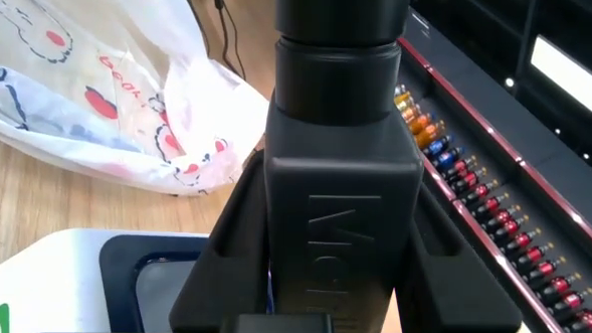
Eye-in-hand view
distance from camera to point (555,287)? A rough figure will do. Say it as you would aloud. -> One hundred fifty-eight centimetres.
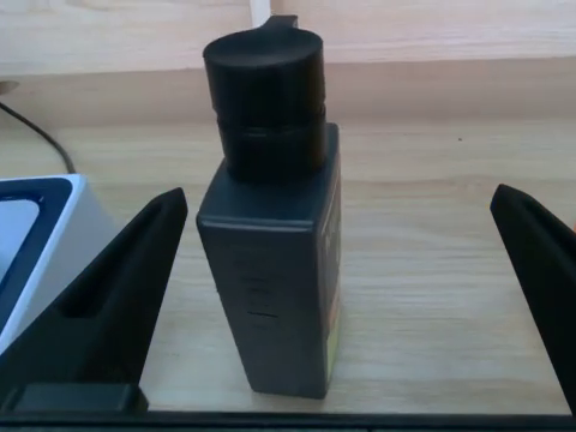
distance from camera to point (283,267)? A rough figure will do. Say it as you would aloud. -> Eleven centimetres.
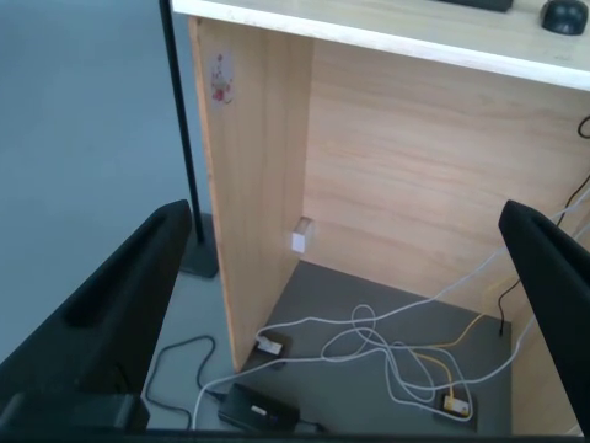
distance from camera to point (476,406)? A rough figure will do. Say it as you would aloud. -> One hundred fifteen centimetres.
